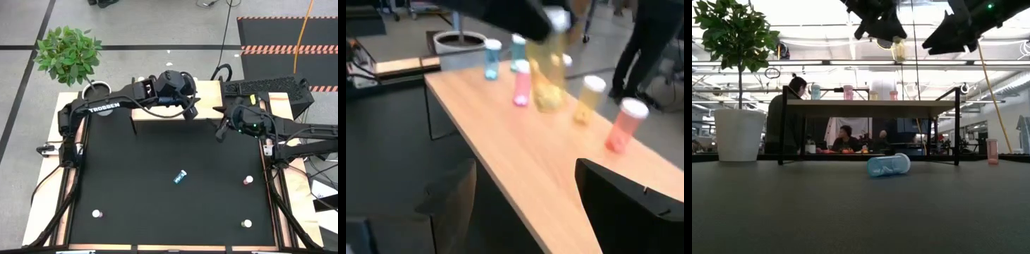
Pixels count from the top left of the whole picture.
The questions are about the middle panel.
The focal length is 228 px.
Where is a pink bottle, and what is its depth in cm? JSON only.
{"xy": [625, 123], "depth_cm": 25.7}
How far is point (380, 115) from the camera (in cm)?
52.7
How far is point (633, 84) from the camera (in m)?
2.265
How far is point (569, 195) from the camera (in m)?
0.226
